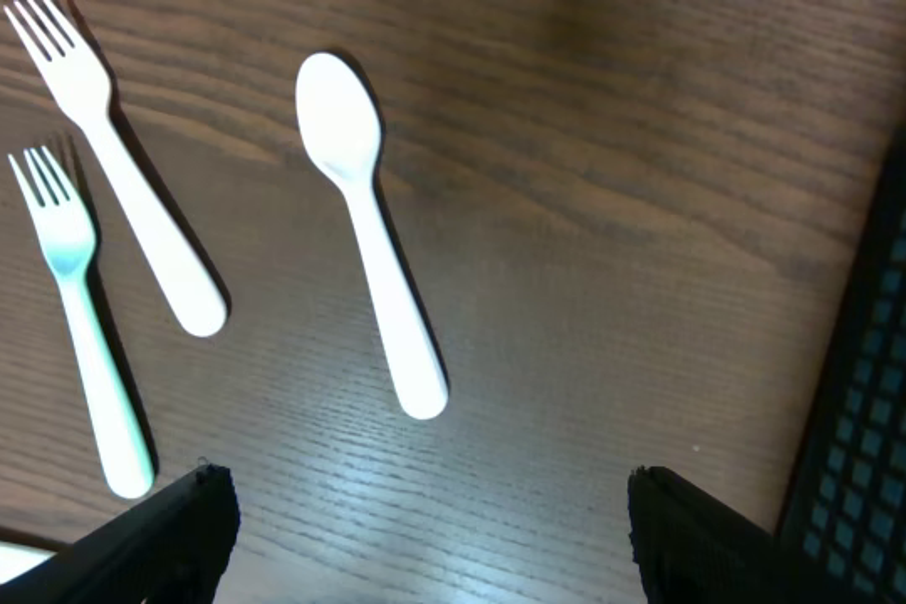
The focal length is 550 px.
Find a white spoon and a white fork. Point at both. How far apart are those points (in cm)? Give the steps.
White spoon: pixel (334, 108), depth: about 22.8 cm
White fork: pixel (62, 56), depth: about 23.6 cm
Difference in the image plane: about 12.4 cm
Depth difference = 23.6 - 22.8 = 0.8 cm
Straight-line distance = sqrt(difference in the image plane^2 + depth difference^2) = sqrt(12.4^2 + 0.8^2) = 12.4 cm
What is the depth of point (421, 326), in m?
0.24
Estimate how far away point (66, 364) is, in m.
0.25
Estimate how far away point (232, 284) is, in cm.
24.6
